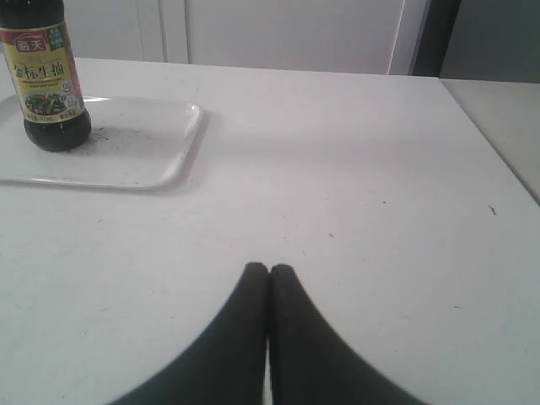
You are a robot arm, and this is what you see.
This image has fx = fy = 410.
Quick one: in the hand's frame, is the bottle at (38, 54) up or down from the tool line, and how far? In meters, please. up 0.048 m
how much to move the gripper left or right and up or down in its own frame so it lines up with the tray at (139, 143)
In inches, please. left 5.7 in and down 2.1 in
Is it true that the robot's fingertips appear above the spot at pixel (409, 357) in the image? yes
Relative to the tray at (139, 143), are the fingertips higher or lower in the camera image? lower
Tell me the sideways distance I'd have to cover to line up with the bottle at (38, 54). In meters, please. left 0.216 m
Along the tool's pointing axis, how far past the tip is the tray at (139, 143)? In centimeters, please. about 37.2 cm
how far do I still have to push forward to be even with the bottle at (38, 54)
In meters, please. about 0.320 m
